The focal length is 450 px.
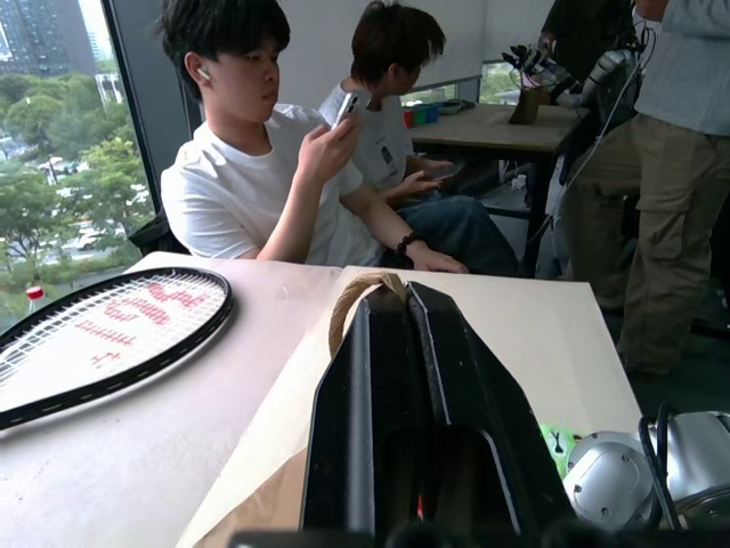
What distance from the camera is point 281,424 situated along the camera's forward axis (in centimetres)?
42.3

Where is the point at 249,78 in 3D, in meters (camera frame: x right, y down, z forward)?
(-0.188, -0.323, 0.718)

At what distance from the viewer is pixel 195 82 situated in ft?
2.441

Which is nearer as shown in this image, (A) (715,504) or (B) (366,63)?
(A) (715,504)

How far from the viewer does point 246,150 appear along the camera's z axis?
834 mm

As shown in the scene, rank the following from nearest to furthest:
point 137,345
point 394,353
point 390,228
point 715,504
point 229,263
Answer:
point 394,353
point 715,504
point 137,345
point 229,263
point 390,228

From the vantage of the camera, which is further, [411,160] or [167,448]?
[411,160]

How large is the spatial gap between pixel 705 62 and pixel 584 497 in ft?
3.818

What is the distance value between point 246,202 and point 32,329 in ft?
1.416

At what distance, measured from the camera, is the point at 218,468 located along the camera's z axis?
1.236ft

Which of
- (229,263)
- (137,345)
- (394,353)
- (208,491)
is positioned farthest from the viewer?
(229,263)

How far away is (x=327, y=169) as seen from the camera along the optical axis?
0.787 m

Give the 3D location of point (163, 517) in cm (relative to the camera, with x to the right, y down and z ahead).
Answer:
(-15.4, 18.4, 33.7)

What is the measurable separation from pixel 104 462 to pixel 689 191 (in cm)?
134.9

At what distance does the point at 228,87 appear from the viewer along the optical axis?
72.9cm

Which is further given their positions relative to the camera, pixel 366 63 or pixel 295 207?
pixel 366 63

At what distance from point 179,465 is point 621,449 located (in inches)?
13.37

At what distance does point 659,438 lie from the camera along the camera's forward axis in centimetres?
25.4

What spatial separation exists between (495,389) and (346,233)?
939 millimetres

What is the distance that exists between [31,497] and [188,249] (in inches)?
21.18

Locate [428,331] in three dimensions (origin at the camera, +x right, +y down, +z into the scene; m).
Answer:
(0.011, 0.009, 0.075)

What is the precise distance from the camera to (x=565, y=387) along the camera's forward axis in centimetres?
45.5

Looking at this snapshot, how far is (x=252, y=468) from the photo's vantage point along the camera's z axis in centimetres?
37.9
